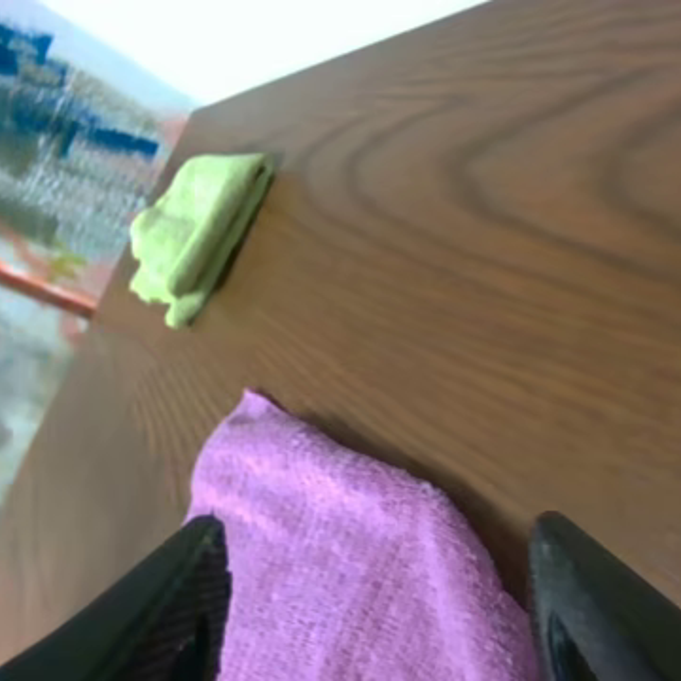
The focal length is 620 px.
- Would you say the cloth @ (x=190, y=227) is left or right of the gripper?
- Left
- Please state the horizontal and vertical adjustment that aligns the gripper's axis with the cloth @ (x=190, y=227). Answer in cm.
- 14.8 cm to the left / 5.3 cm down
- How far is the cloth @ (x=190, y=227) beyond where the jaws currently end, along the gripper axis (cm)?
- Approx. 41.0 cm
